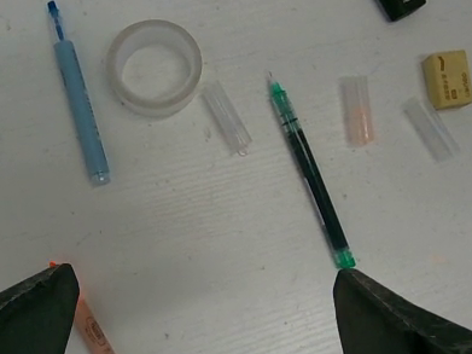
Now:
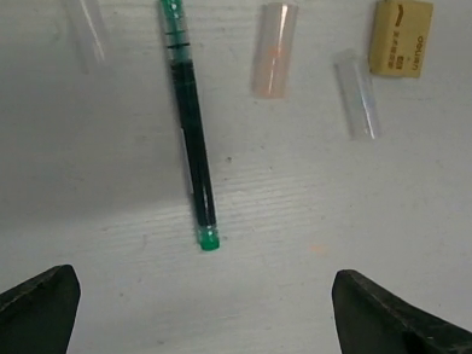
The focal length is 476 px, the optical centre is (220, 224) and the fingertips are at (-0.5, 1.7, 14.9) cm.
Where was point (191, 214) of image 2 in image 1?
[326, 242]
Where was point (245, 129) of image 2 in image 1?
[351, 171]
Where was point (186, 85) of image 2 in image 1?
[301, 146]
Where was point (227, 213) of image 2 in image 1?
[355, 238]
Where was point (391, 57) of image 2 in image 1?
[446, 92]
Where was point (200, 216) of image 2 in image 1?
[334, 242]
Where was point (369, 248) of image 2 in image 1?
out of view
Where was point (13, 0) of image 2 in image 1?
[180, 119]
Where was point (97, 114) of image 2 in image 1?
[244, 181]
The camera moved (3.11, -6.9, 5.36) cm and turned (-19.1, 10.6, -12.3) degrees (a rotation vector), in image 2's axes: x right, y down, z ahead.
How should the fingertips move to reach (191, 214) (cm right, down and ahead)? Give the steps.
Same point in image 1: (326, 242)
Lens distortion: small
Corrected for the turn = (326, 242) rotated by (19.1, -10.6, 12.3) degrees = (249, 95)
Parallax in y = 95 - 214 = -119 px
Pixels from centre = 95 - 224 = -129 px
Depth = (focal length × move down - pixels from centre × move ahead) / parallax = (476 × (-6.9) - (-129) × 5.36) / (-119) = (-3284.4 - (-691.44)) / (-119) = -2592.96 / (-119) = 21.8 cm
Right of the camera = (x - centre x) × depth / focal length = (191 - 220) × 21.8 / 476 = -1.3 cm
Down from the camera = (y - centre y) × depth / focal length = (214 - 224) × 21.8 / 476 = -0.5 cm
From the fingertips = (right, down, depth) - fingertips = (-1.3, -0.5, 21.8) - (-0.5, 1.7, 14.9) = (-0.8, -2.2, 6.9) cm
Between the fingers? no
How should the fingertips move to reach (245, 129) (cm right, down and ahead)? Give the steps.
Same point in image 1: (351, 171)
Lens distortion: small
Corrected for the turn = (351, 171) rotated by (19.1, -10.6, 12.3) degrees = (293, 26)
Parallax in y = 26 - 129 = -103 px
Pixels from centre = 26 - 224 = -198 px
Depth = (focal length × move down - pixels from centre × move ahead) / parallax = (476 × (-6.9) - (-198) × 5.36) / (-103) = (-3284.4 - (-1061.28)) / (-103) = -2223.12 / (-103) = 21.6 cm
Right of the camera = (x - centre x) × depth / focal length = (245 - 220) × 21.6 / 476 = 1.1 cm
Down from the camera = (y - centre y) × depth / focal length = (129 - 224) × 21.6 / 476 = -4.3 cm
From the fingertips = (right, down, depth) - fingertips = (1.1, -4.3, 21.6) - (-0.5, 1.7, 14.9) = (1.6, -6.0, 6.7) cm
Between the fingers? no
